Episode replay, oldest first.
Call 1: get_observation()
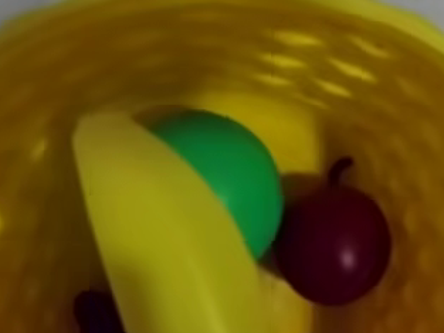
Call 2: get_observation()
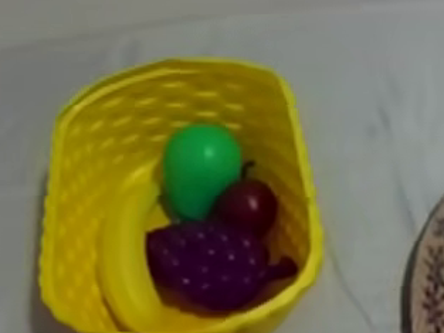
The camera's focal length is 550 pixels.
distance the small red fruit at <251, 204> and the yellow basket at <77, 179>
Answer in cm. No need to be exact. Approx. 14 cm
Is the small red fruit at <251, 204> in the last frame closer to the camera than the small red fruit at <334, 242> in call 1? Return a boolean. False
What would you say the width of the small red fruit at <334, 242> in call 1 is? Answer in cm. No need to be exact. Approx. 5 cm
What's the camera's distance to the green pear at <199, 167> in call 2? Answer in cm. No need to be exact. Approx. 44 cm
